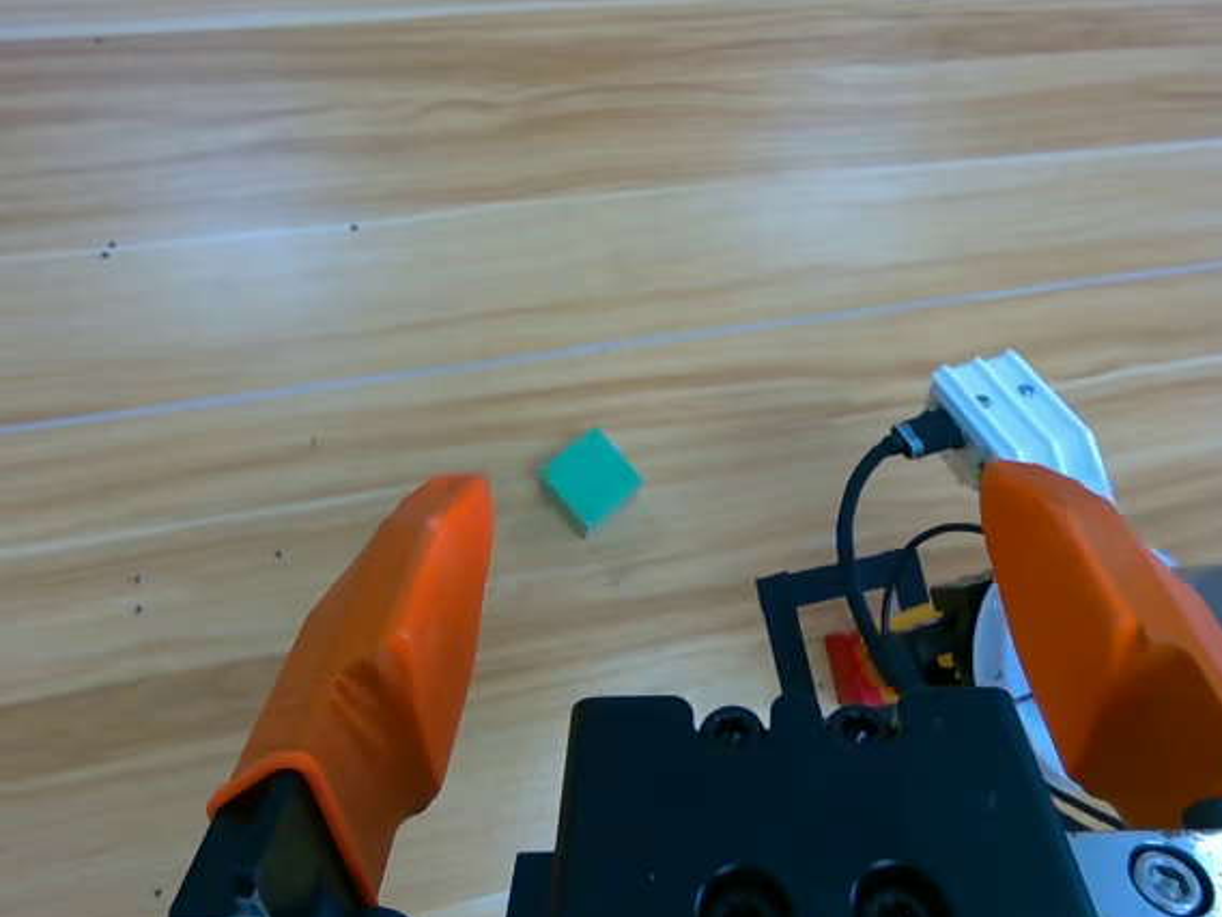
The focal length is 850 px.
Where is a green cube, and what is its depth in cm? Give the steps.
Pixel: (590, 478)
Opposite edges: (558, 507), (620, 454)
Apparent size = sqrt((620 - 558)**2 + (507 - 454)**2) = 82 px
Physical size ~ 4.4 cm
Distance from the camera = focal length * physical size / apparent size = 850 * 4.4 / 82 = 45.6 cm
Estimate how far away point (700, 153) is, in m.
0.557
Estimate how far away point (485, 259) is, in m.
0.515
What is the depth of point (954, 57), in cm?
61.3
